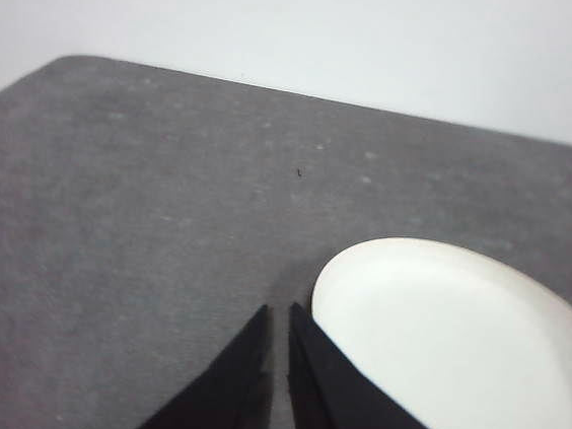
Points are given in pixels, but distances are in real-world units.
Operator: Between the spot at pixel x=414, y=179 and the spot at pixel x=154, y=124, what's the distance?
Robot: 30.3cm
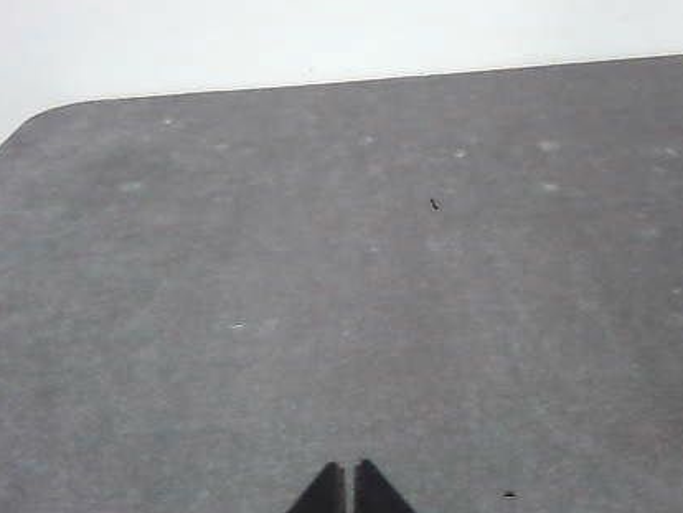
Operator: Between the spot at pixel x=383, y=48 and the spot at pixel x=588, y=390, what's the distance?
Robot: 46.0cm
